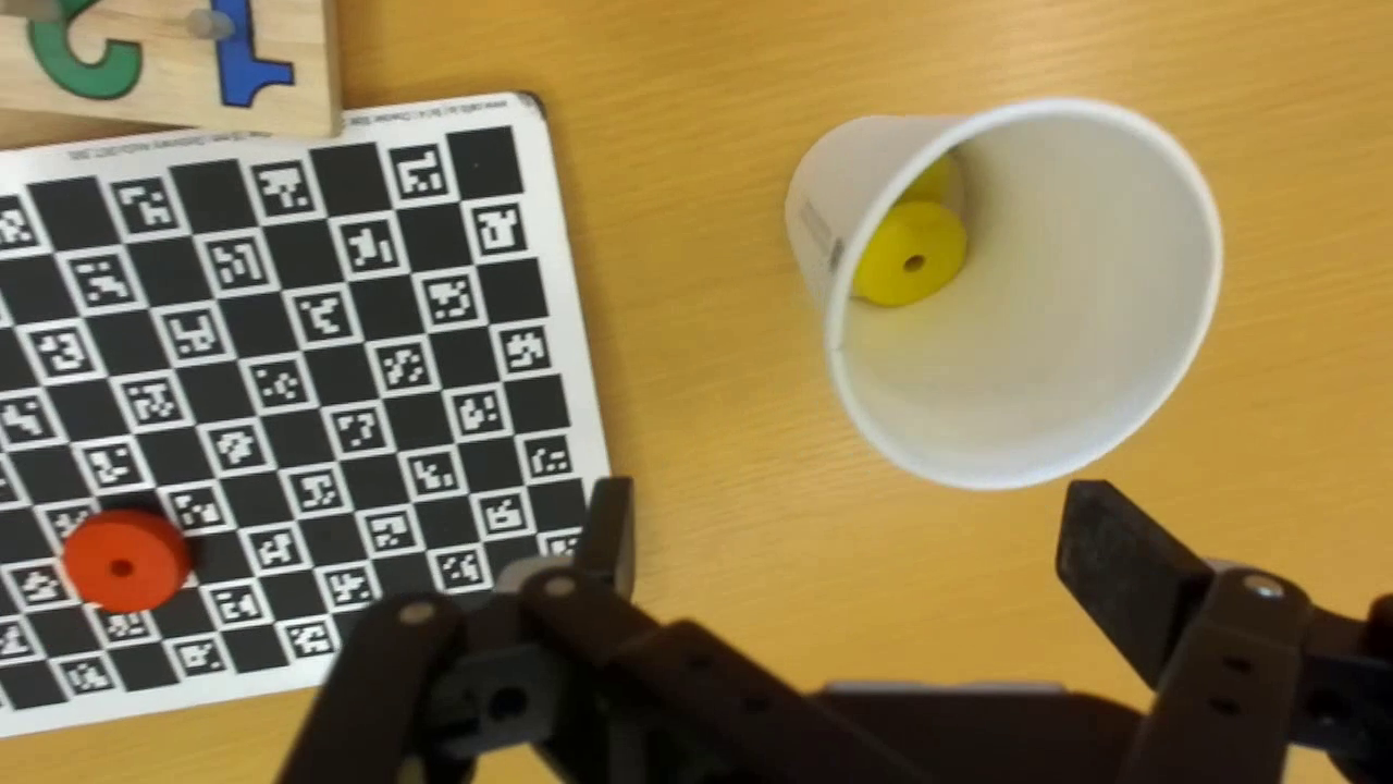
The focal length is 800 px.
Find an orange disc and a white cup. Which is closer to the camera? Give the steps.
Orange disc: at (127, 564), depth ≈ 27.0 cm
White cup: at (998, 379), depth ≈ 21.9 cm
Comparison: 21.9 < 27.0
Closer to the camera: white cup
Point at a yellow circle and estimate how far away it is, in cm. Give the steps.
Pixel: (916, 248)
Endpoints: (889, 306), (939, 205)
Apparent size = √((939 − 889)² + (306 − 205)²) = 113 px
True size ≈ 3.6 cm
Depth = focal length × true size ÷ apparent size = 800 × 3.6 ÷ 113 = 25.5 cm
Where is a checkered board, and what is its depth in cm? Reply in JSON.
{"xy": [297, 379], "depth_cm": 25.8}
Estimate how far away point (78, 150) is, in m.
0.227
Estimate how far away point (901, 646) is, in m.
0.356
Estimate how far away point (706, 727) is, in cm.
8.1
